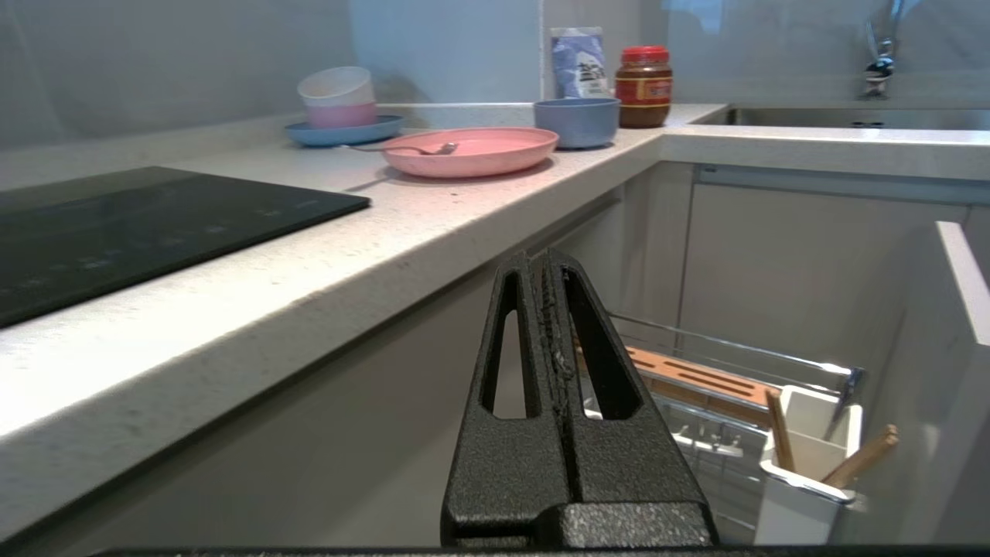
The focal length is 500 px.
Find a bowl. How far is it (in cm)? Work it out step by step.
Position in the image: (578, 118)
Endpoints: (535, 123), (618, 123)
Size in the image = 618 - 535 = 83 px
Actual size ≈ 10.8 cm
Distance from the camera = focal length × actual size / size in the image = 500 × 10.8 / 83 = 65.1 cm
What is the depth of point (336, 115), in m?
0.783
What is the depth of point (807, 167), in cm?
64.2
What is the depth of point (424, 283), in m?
0.364
